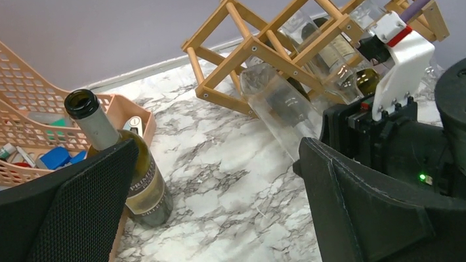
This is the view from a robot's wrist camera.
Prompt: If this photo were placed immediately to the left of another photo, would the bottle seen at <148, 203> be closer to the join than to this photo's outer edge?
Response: No.

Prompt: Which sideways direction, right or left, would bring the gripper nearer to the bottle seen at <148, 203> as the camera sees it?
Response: Left.

